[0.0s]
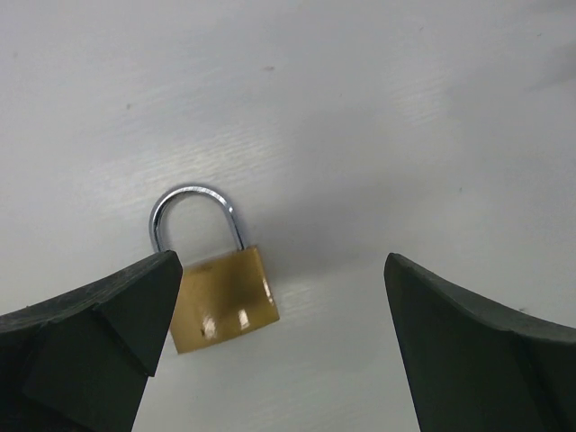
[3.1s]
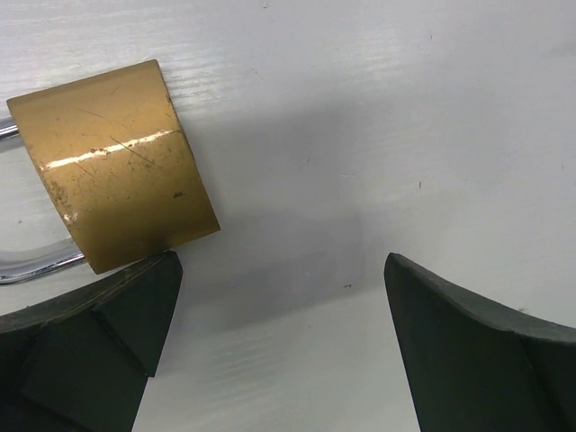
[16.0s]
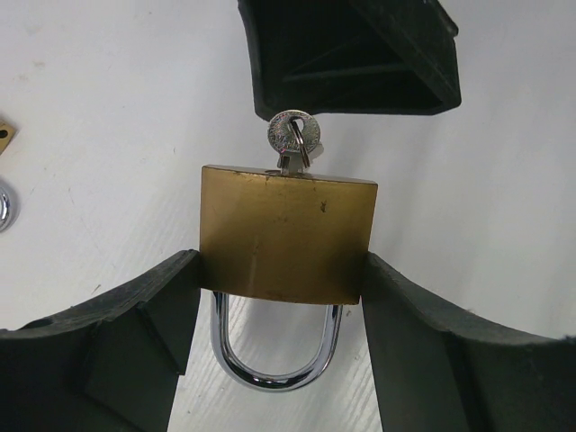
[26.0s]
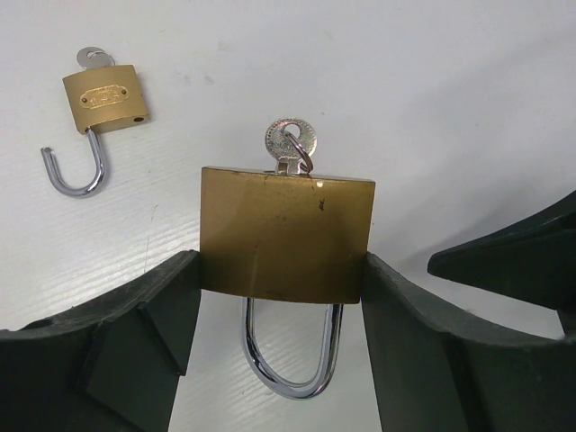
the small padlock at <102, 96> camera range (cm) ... 24
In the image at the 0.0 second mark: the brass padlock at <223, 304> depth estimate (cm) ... 22
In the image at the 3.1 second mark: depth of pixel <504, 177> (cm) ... 19
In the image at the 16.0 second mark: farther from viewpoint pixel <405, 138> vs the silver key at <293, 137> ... pixel <405, 138>
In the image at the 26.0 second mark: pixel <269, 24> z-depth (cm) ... 29
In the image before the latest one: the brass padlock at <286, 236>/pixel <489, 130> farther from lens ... pixel <489, 130>
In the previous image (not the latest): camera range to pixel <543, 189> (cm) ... 23
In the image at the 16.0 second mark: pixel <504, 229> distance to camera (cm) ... 23
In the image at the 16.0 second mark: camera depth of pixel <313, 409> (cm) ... 22
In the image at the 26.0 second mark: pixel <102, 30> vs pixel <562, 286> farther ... pixel <102, 30>
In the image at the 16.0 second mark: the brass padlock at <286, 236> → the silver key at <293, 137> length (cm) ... 4
